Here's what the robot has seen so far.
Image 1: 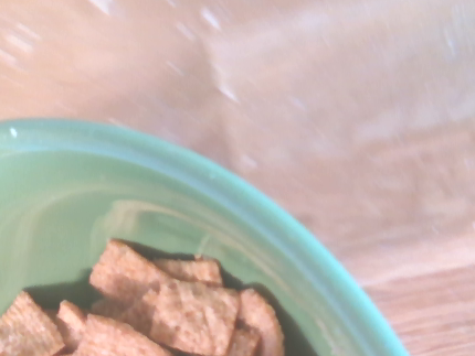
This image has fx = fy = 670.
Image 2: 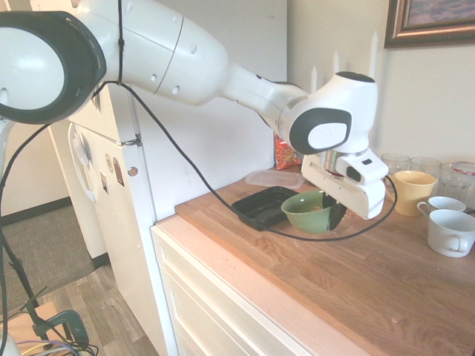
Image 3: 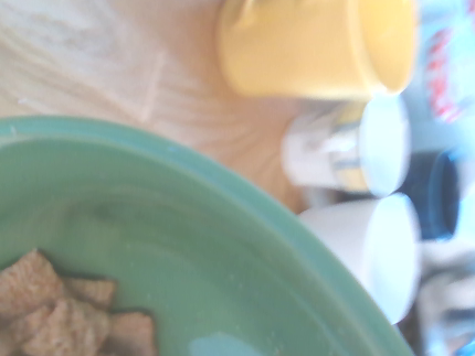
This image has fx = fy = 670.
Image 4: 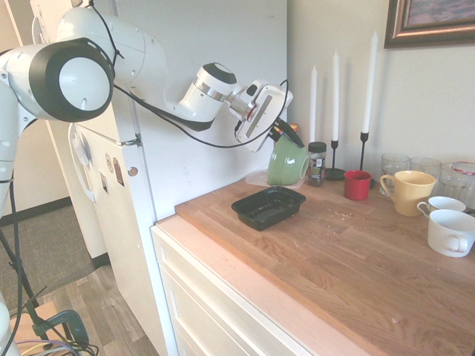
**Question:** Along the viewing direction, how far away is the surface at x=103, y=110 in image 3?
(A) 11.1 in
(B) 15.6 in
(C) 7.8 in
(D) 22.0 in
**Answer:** B

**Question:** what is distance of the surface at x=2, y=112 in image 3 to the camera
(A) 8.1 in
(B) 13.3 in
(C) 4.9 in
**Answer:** B

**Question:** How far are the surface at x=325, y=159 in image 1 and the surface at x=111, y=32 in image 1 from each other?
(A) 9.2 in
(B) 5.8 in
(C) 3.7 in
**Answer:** C

